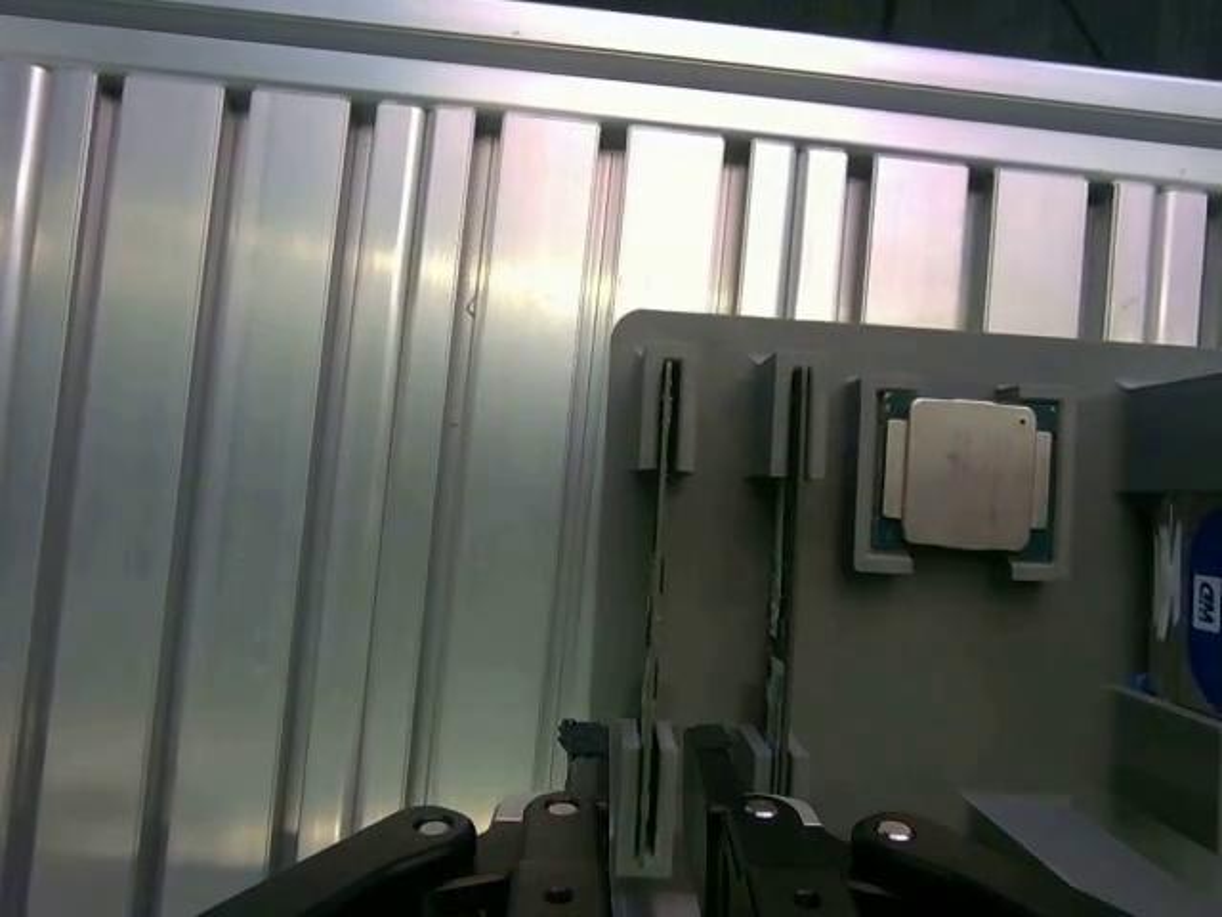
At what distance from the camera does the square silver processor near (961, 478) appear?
~0.215 m.
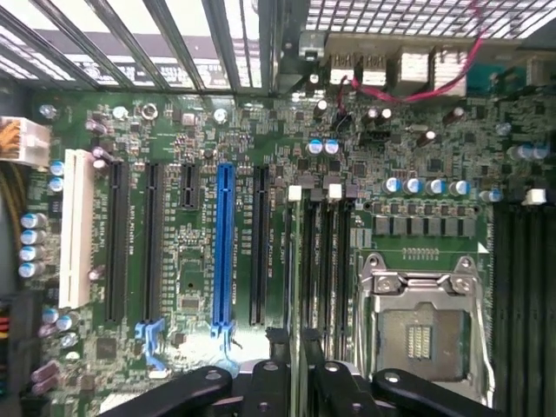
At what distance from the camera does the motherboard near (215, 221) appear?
~0.200 m.
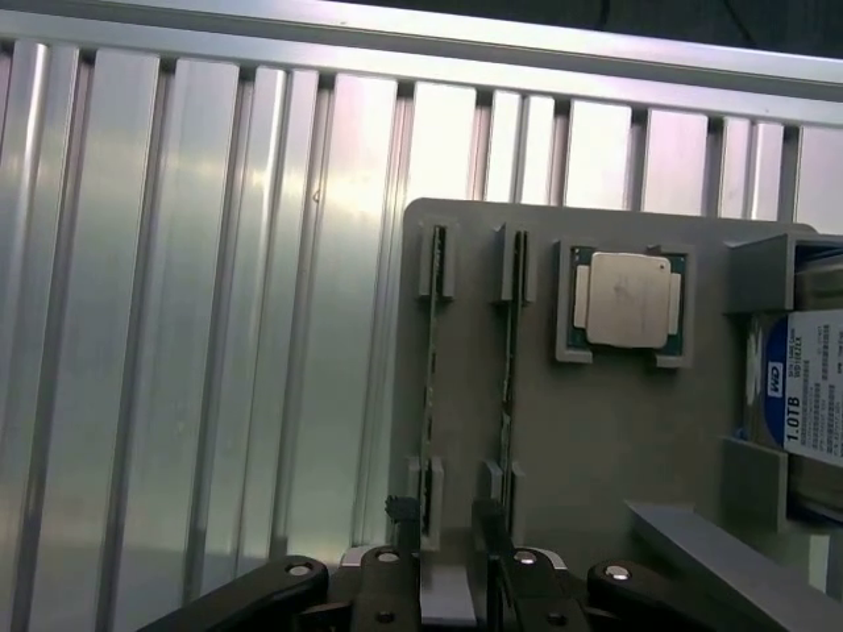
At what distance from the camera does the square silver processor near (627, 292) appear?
~0.236 m.
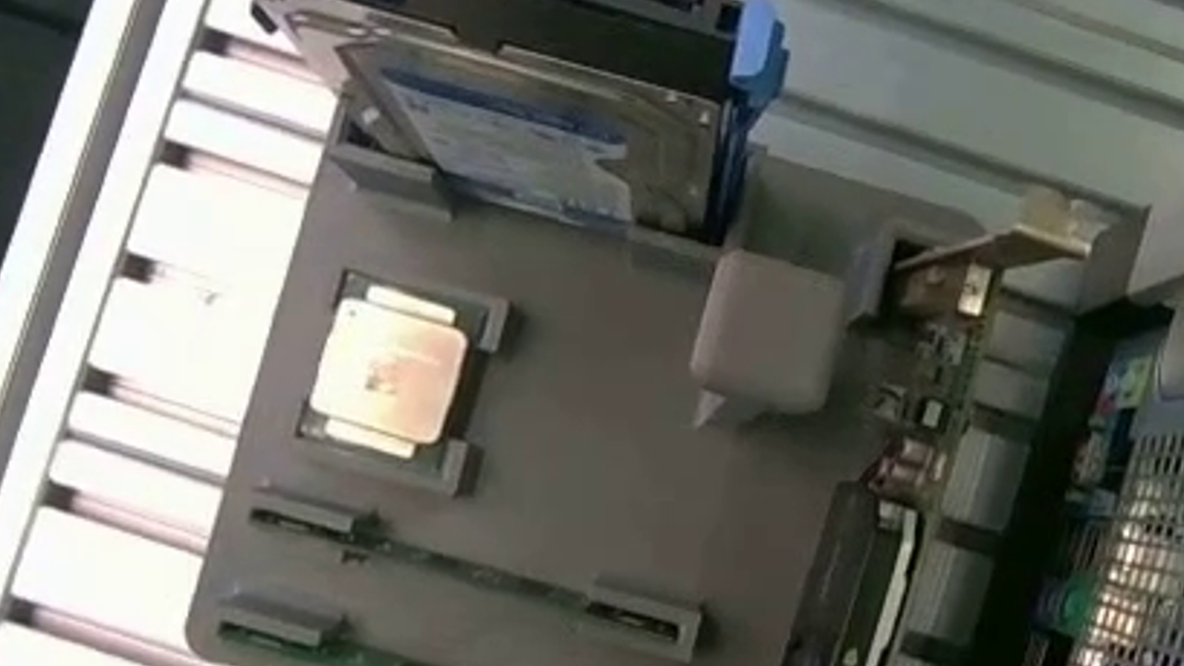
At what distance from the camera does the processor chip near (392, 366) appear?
~0.355 m.
